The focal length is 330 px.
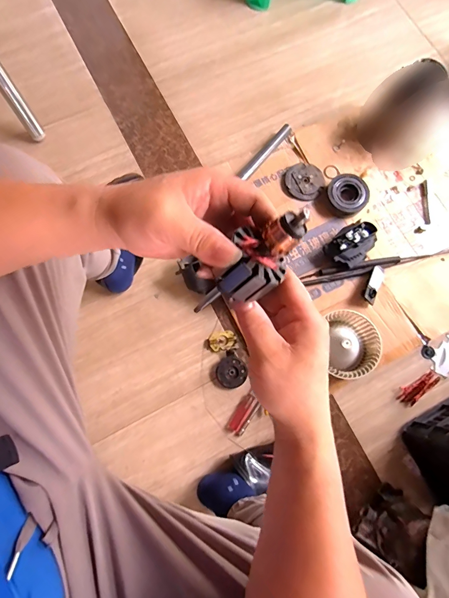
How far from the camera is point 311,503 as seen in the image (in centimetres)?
23.9

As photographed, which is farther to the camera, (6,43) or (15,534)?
(6,43)

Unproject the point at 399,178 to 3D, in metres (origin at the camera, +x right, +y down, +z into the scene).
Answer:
(0.465, -0.321, 0.886)

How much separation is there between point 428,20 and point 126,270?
4.034ft

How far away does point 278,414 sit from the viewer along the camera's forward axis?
247mm

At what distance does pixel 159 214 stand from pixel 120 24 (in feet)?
3.840

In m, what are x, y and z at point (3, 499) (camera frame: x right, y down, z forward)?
(-0.218, 0.198, 0.327)

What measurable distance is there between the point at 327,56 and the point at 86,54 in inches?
28.75

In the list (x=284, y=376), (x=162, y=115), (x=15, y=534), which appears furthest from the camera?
(x=162, y=115)

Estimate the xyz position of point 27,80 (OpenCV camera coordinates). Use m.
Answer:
(-0.548, -0.609, 0.928)

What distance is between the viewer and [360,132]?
36.03 inches

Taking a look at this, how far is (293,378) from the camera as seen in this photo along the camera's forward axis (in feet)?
0.792

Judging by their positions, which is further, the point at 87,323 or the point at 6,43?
the point at 6,43

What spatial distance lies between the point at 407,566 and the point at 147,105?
1177mm

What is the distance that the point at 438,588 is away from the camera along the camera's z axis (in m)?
0.505

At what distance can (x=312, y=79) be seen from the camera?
3.227 feet

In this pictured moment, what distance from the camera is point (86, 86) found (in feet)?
3.082

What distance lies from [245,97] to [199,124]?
16.6 centimetres

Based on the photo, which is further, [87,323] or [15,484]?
[87,323]

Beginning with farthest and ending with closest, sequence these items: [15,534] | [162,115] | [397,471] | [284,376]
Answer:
[162,115] → [397,471] → [15,534] → [284,376]

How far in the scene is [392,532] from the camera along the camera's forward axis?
2.006 ft

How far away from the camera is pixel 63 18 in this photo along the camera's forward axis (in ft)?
3.412

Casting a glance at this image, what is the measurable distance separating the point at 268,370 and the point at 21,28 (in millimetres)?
1290
